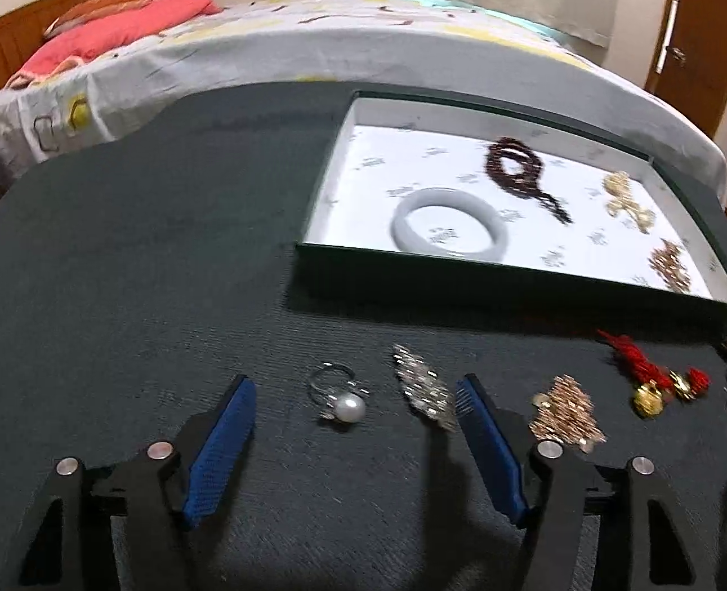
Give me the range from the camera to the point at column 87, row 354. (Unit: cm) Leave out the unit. 13.8
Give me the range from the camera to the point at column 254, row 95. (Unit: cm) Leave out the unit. 38.6
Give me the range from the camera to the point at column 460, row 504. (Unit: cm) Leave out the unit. 11.0
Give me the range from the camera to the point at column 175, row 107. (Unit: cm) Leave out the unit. 39.6
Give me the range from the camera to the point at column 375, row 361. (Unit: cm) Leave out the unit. 14.8
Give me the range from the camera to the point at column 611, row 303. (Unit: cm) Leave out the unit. 14.5
